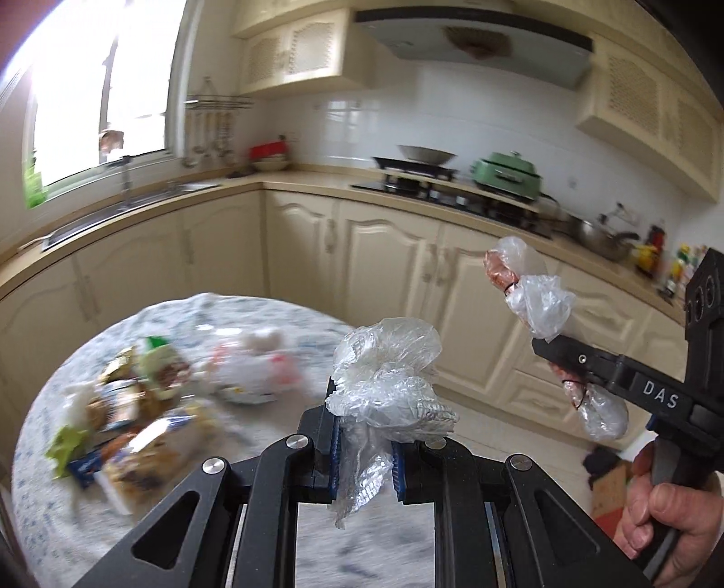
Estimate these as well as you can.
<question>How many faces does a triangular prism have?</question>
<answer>A triangular prism has five faces.</answer>
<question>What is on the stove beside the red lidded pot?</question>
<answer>The lidded pot is green; a pan is beside it.</answer>
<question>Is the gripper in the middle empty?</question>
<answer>No, it is holding a crumpled clear plastic bag.</answer>
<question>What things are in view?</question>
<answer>A kitchen with cream cabinets, a sink, a window, a stove with cookware, a range hood, a table with packaged items, plastic bags, black grippers and a hand.</answer>
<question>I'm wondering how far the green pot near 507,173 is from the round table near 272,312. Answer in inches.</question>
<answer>Approx. 33.6 inches.</answer>
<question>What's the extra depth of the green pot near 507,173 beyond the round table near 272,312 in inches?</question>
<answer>Approx. 13.8 inches.</answer>
